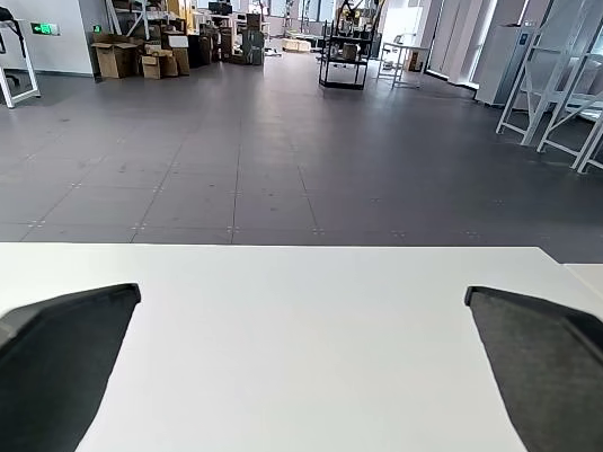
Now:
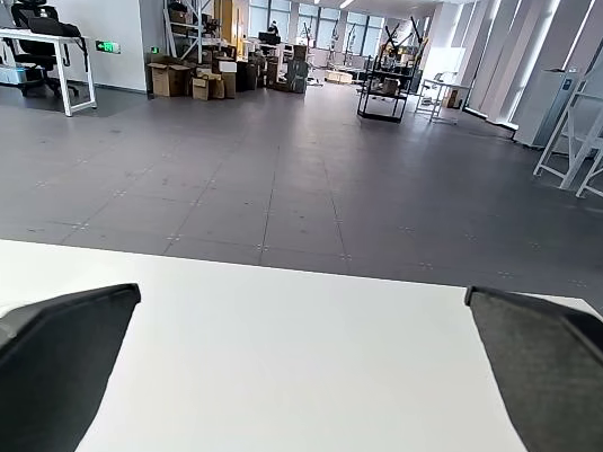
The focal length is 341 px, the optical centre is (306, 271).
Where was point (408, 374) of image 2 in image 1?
[376, 336]
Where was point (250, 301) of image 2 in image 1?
[214, 282]
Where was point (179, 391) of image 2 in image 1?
[145, 378]
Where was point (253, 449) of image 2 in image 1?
[224, 425]
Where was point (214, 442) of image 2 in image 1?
[185, 423]
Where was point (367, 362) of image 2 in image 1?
[336, 329]
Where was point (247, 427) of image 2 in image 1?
[217, 405]
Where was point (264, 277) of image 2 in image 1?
[227, 257]
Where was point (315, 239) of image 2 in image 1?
[285, 216]
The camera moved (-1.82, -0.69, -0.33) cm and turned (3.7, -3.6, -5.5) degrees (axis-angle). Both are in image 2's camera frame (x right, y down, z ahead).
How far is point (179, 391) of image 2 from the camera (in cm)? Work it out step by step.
In image 1: (145, 378)
Lens distortion: small
Corrected for the turn = (145, 378) rotated by (-3.7, 3.6, 5.5) degrees = (157, 384)
Parallax in x = 157 − 179 = -22 px
Pixels from centre = 157 − 306 = -149 px
Depth = (focal length × move right − pixels from centre × move ahead) ÷ parallax = (341 × (-1.82) − (-149) × (-0.33)) ÷ (-22) = (-620.62 − 49.17) ÷ (-22) = -669.79 ÷ (-22) = 30.4 cm
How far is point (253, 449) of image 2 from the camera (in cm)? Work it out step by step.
In image 1: (224, 425)
Lens distortion: small
Corrected for the turn = (224, 425) rotated by (-3.7, 3.6, 5.5) degrees = (229, 442)
Parallax in x = 229 − 253 = -24 px
Pixels from centre = 229 − 306 = -77 px
Depth = (focal length × move right − pixels from centre × move ahead) ÷ parallax = (341 × (-1.82) − (-77) × (-0.33)) ÷ (-24) = (-620.62 − 25.41) ÷ (-24) = -646.03 ÷ (-24) = 26.9 cm
